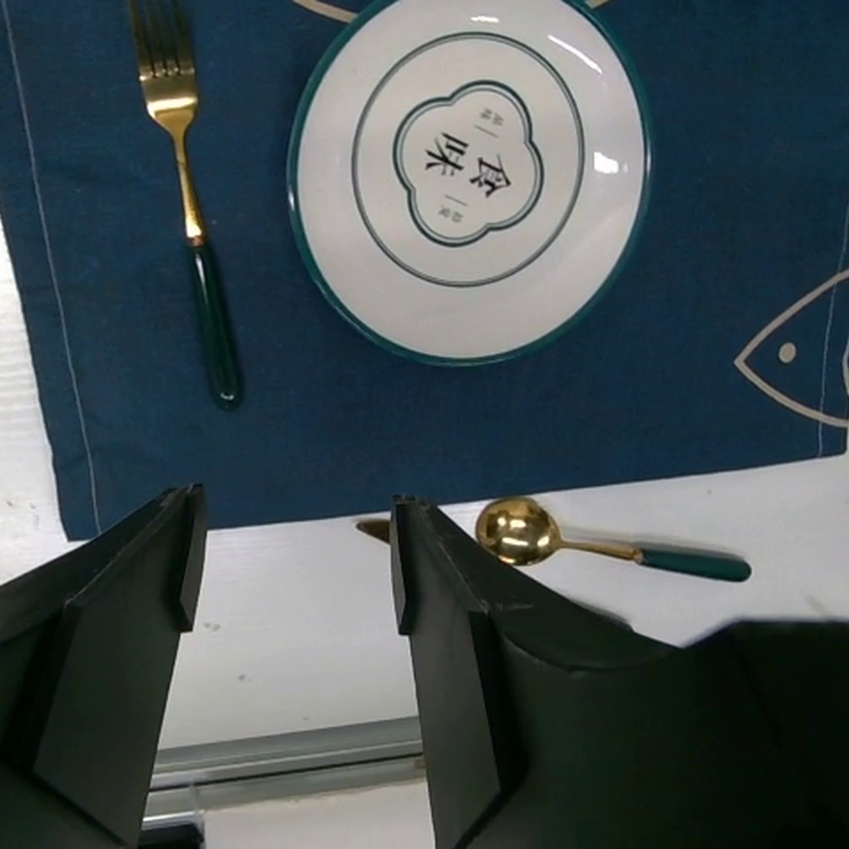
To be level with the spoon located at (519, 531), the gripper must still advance 13 cm.
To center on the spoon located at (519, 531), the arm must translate right.
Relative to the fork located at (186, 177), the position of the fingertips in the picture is lower.
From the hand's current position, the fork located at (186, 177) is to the left.
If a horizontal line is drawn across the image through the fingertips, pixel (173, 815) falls below it.
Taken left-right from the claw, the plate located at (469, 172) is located 8 cm to the right.
